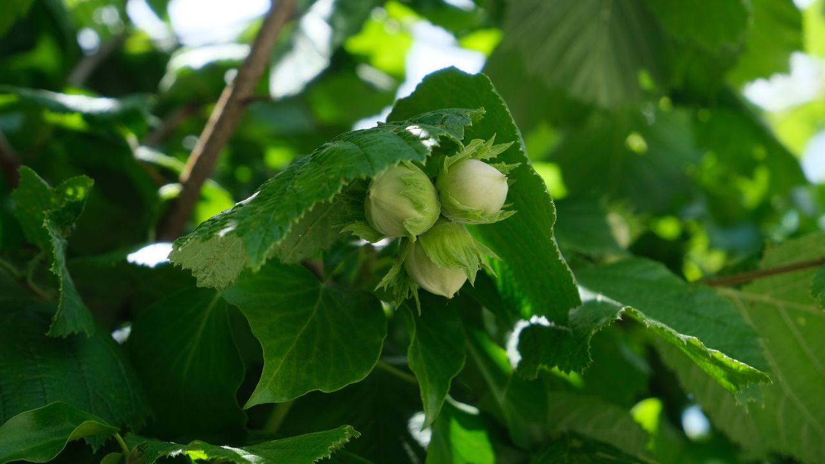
### Would you mind estimating how wide the hazelnut cluster is?
3.3cm

### Give an estimate of the distance between the hazelnut cluster located at (436, 218) and the green leaf located at (305, 191).
3.4cm

### Give me the width of the green hazelnut located at (402, 202), please.
1.7cm

